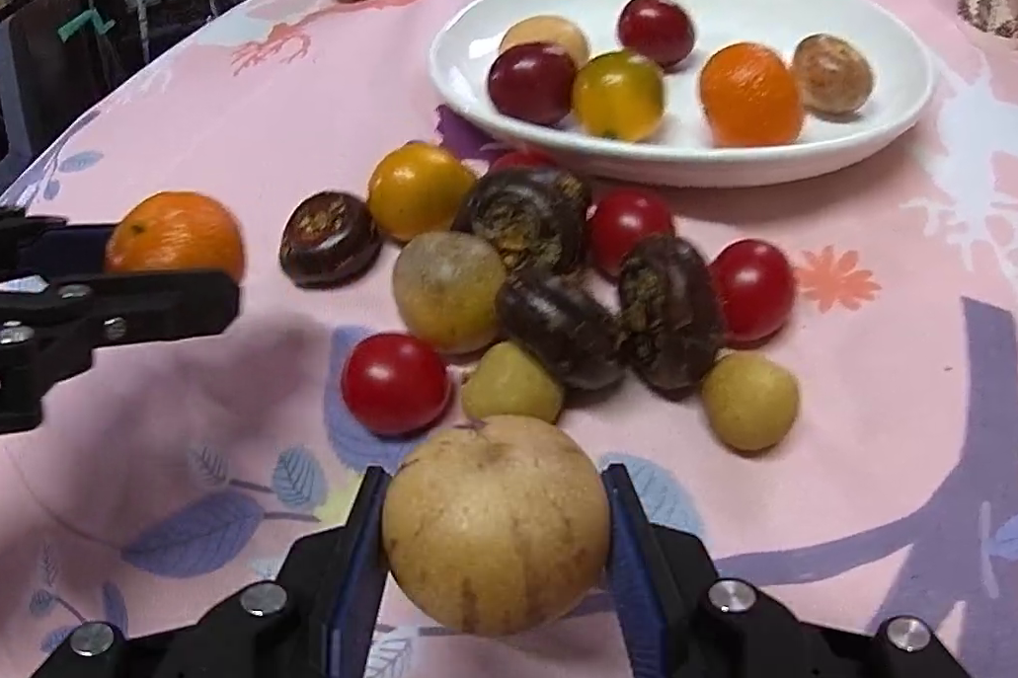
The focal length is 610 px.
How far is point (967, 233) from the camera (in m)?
0.189
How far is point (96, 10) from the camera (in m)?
1.323
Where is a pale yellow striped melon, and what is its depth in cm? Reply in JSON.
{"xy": [495, 536], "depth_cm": 9.2}
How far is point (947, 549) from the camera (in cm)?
12.4
